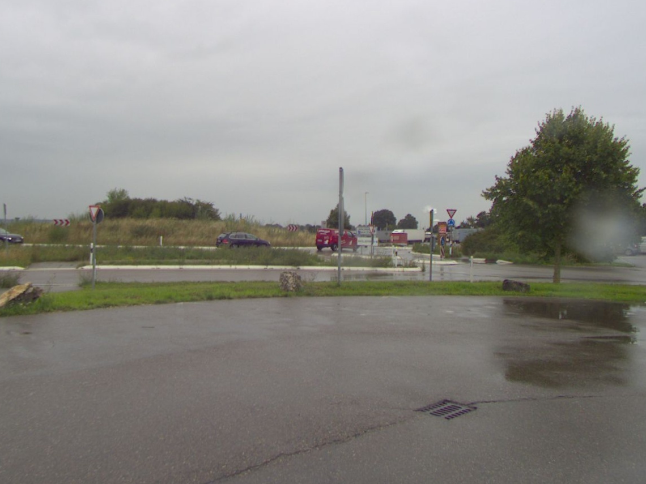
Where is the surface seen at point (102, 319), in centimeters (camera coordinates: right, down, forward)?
(-333, 114, 814)

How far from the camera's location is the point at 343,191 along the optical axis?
1379cm

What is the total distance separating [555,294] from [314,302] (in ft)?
21.3

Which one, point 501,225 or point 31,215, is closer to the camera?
point 501,225

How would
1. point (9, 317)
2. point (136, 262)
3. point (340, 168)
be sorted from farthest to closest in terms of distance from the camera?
point (136, 262) → point (340, 168) → point (9, 317)

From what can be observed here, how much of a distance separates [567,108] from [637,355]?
783cm

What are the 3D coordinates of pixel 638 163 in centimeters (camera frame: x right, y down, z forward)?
(1017, -248, 1995)

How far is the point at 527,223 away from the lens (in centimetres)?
2039

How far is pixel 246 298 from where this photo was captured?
10.9 metres

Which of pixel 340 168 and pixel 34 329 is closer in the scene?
pixel 34 329

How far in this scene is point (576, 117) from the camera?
63.3ft

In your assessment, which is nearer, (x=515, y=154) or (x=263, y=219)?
(x=515, y=154)

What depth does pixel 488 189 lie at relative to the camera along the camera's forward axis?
19753 mm

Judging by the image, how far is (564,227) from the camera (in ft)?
62.6

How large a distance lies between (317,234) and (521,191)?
32.2m

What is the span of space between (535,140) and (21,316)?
17260 millimetres

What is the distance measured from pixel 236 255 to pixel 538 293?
19644 millimetres

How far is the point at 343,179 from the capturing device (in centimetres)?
1371

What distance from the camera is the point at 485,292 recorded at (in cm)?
1392

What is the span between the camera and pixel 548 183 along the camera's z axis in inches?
725

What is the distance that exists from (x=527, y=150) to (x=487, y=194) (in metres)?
2.44

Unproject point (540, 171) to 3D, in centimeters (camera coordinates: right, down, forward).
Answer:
(664, -213, 1852)

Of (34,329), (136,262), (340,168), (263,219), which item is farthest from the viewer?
(263,219)
